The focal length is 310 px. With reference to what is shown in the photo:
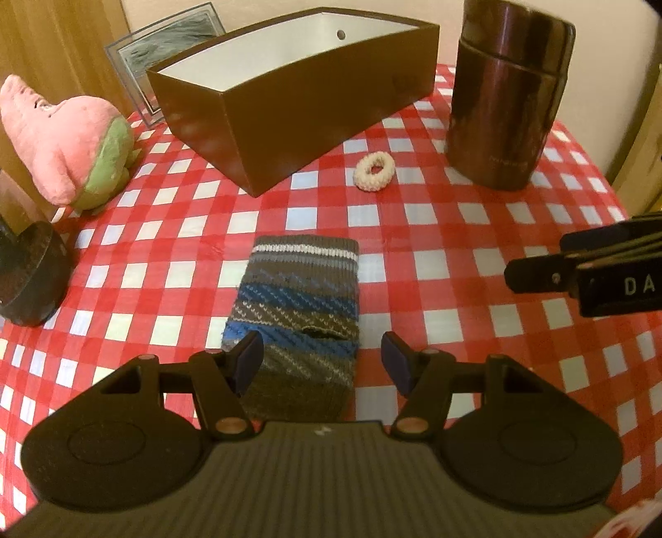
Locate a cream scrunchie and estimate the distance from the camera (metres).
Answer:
[375,165], 0.306 metres

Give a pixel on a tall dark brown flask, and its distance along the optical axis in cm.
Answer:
[506,93], 20.0 cm

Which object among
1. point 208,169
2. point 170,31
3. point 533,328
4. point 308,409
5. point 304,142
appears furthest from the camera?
point 170,31

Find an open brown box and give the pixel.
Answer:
(264, 124)

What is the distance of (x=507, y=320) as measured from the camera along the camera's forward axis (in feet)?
0.675

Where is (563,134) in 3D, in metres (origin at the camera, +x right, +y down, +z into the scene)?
(0.370, -0.201, 0.344)

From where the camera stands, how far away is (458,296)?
8.75 inches

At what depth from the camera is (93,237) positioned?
0.958ft

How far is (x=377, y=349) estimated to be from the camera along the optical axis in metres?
0.205

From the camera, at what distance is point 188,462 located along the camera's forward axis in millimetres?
45

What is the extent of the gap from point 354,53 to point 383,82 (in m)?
0.073

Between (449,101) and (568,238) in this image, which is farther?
(449,101)

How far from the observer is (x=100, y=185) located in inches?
11.41

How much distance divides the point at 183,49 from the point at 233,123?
0.355 metres

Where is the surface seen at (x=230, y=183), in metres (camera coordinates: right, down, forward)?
(-0.103, -0.087, 0.317)

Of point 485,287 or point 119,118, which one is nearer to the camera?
point 485,287

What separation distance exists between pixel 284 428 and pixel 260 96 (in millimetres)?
245

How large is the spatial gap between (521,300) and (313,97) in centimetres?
25.8

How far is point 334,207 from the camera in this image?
0.282 metres

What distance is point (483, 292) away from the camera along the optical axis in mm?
221
